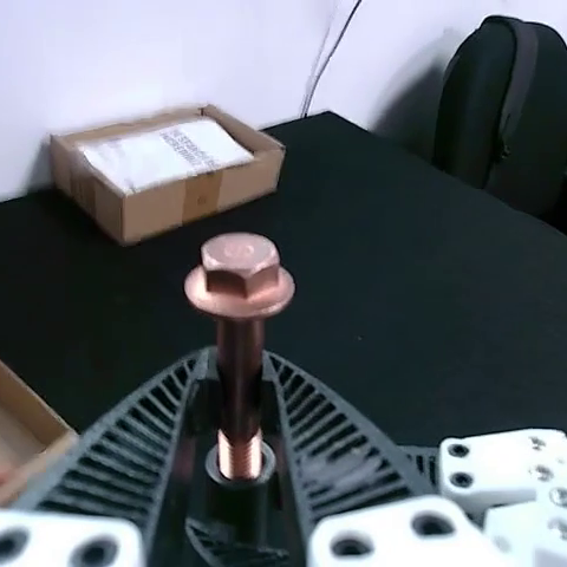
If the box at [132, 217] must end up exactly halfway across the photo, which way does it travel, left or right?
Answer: right
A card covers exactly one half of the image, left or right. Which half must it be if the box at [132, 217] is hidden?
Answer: left
